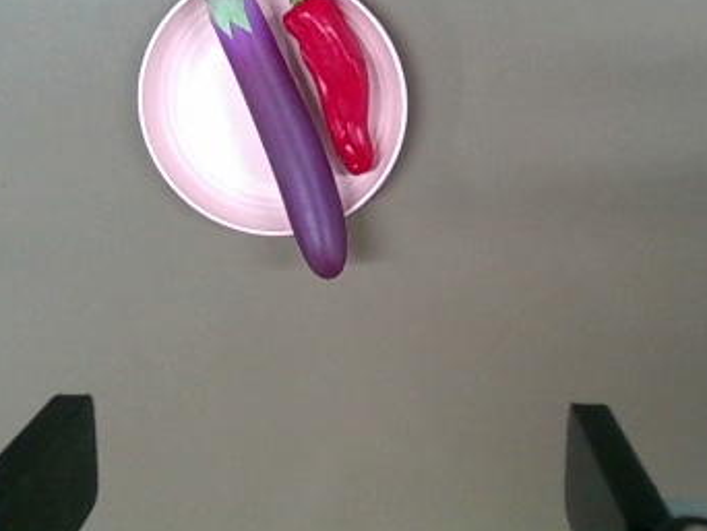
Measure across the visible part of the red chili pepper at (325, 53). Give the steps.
True size ≈ 3.9 cm
Opposite edges: (306, 63), (356, 38)
Apparent size = √((356 − 306)² + (63 − 38)²) = 56 px
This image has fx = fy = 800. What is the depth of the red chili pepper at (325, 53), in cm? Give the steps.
Distance = focal length × true size ÷ apparent size = 800 × 3.9 ÷ 56 = 55.7 cm
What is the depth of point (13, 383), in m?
0.664
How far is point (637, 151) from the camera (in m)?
0.605
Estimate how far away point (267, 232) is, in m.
0.604
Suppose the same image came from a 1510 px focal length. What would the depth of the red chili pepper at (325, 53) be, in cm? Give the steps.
Distance = focal length × true size ÷ apparent size = 1510 × 3.9 ÷ 56 = 105.2 cm
